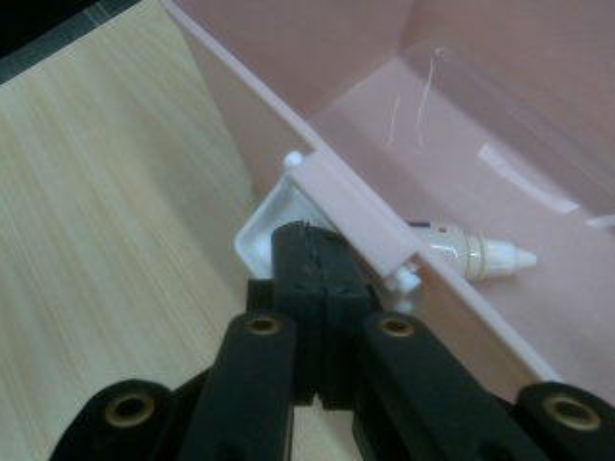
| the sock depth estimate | not in this picture |
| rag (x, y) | rag not found |
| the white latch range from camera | 10 cm |
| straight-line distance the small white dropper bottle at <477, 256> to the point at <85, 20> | 132 cm |
